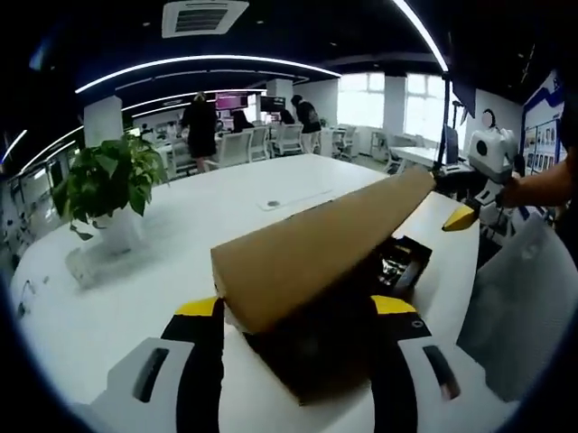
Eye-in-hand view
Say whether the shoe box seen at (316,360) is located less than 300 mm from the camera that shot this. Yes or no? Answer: yes
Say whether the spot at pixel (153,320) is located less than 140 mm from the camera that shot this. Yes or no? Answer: no
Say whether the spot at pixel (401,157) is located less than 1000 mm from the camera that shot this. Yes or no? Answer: no
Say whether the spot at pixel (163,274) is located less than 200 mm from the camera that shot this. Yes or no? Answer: no
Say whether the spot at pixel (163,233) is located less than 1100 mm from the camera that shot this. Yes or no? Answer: yes
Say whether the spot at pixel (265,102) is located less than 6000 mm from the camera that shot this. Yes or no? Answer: yes
